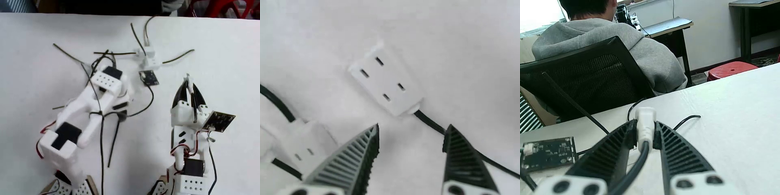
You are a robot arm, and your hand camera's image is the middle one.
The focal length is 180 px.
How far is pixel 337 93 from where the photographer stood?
0.15m

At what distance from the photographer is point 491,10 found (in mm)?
125

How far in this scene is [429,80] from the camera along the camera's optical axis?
145 millimetres

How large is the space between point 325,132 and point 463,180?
0.11 meters

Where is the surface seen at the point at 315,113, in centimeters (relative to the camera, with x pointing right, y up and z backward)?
(-6.4, -1.4, -15.9)

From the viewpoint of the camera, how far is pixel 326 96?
0.499 ft

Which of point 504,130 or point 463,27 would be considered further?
point 504,130

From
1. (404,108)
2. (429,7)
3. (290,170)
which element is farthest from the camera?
(290,170)

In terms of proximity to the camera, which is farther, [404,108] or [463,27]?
[404,108]

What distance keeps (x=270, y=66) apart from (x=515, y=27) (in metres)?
0.18

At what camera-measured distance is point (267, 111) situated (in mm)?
159

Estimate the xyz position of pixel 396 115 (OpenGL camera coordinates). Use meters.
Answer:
(0.006, -0.015, -0.153)

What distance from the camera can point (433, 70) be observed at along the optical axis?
142mm

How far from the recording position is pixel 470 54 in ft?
0.45

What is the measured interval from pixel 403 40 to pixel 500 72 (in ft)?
0.26

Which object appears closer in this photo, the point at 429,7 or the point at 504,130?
the point at 429,7

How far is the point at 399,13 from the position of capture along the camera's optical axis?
12.7 cm

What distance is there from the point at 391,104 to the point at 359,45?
51 mm

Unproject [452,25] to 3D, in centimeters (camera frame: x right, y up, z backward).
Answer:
(4.4, 5.0, -12.9)

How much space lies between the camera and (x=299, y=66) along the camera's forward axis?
5.61 inches

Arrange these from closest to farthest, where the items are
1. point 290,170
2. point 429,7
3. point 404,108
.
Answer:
point 429,7 < point 404,108 < point 290,170

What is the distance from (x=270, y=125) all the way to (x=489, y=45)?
0.619ft

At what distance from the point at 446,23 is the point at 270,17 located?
123 millimetres
